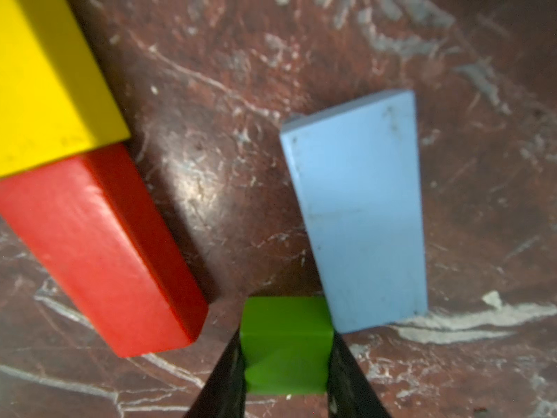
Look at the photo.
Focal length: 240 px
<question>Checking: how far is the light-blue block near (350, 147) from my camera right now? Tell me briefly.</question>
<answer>The z-distance from the camera to the light-blue block near (350, 147) is 5 centimetres.</answer>
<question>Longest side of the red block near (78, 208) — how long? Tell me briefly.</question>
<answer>Physically, the red block near (78, 208) is about 6 centimetres in length.</answer>
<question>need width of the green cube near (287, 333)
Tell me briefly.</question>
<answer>To fit around the green cube near (287, 333), the fingers should spread 3 centimetres.</answer>
